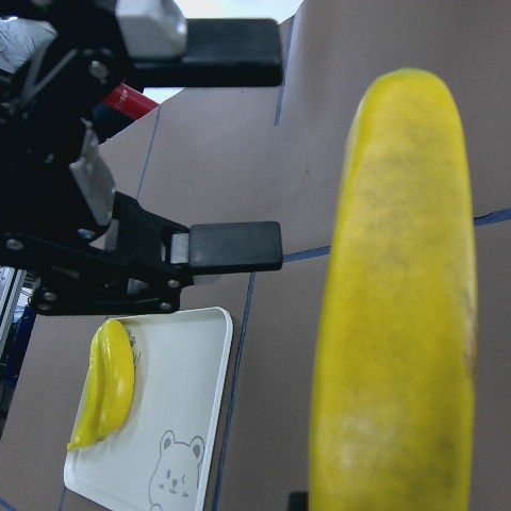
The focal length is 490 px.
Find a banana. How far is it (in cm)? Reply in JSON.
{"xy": [392, 419], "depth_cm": 10.8}
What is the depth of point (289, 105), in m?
0.672
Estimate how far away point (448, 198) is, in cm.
13.0
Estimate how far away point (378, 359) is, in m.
0.113
